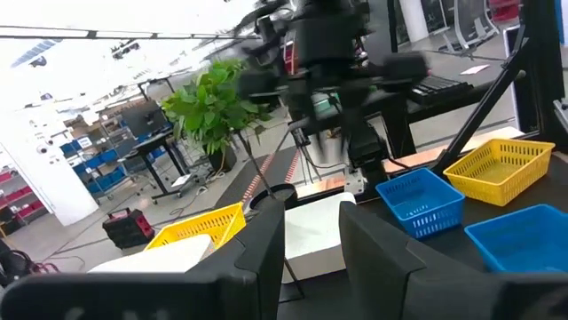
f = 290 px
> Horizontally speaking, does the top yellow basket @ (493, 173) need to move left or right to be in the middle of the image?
Left.
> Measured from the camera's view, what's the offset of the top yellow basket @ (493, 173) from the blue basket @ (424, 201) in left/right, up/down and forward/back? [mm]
Right: 132 mm; up: 57 mm; back: 16 mm.
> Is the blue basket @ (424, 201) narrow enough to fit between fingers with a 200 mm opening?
Yes.
